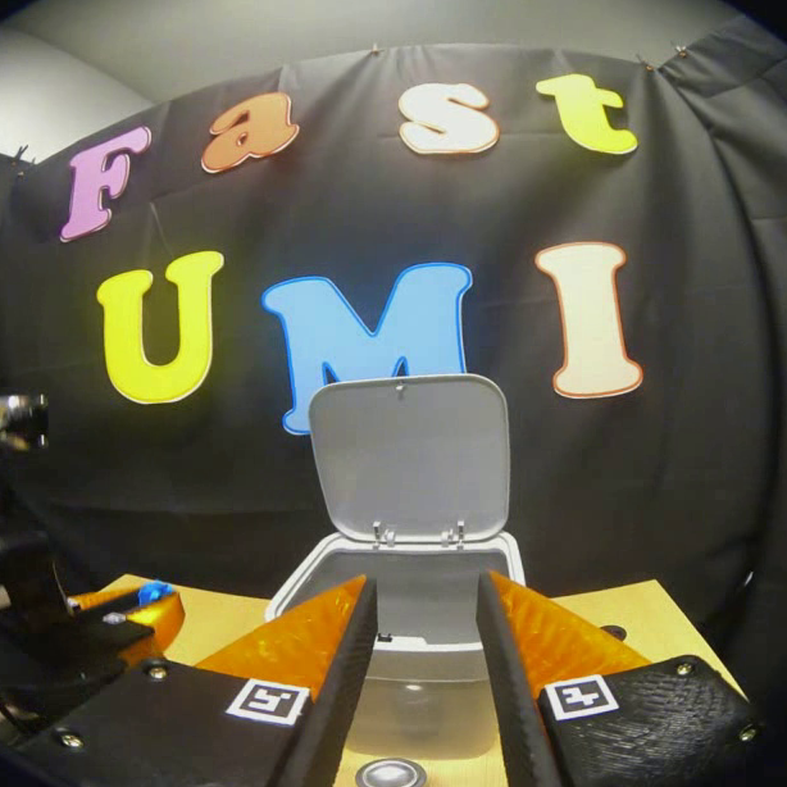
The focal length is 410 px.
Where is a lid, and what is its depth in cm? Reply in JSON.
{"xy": [406, 431], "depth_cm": 39.5}
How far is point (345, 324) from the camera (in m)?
0.637
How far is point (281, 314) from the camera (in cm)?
63.3
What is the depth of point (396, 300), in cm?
63.4
